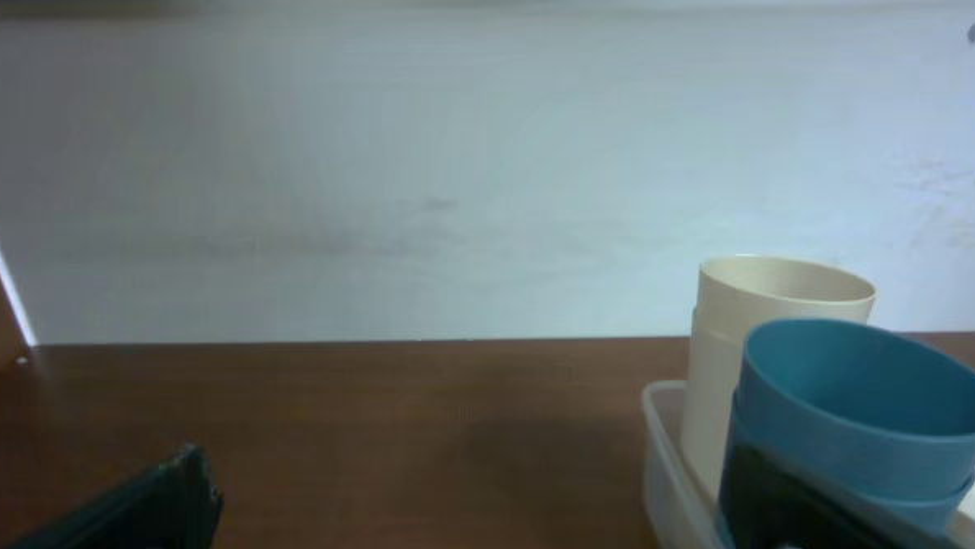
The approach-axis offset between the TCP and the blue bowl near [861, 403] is thirteen centimetres.
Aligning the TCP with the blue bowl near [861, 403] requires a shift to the right.
